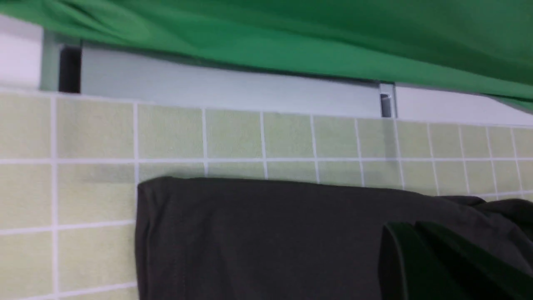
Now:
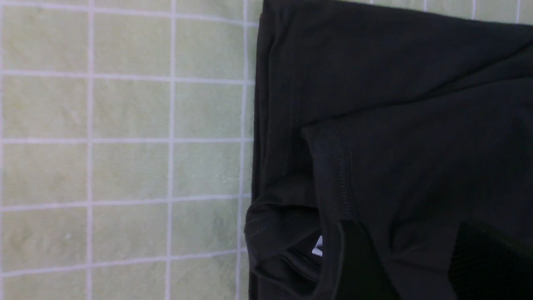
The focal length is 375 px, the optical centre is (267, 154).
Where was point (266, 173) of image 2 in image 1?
out of view
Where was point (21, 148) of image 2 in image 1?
out of view
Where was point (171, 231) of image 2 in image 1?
out of view
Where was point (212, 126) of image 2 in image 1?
out of view
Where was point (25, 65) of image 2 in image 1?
out of view
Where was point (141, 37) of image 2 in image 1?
out of view
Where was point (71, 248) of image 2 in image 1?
out of view
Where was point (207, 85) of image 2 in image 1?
out of view
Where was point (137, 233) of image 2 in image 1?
out of view
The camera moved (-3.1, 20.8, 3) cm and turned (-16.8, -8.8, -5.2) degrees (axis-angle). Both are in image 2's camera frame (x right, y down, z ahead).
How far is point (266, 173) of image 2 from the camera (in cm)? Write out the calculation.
Same point in image 1: out of view, so can't triangulate
Depth ≈ 25.9 cm
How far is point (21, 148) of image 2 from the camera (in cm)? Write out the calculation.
Same point in image 1: out of view, so can't triangulate
Depth ≈ 21.8 cm
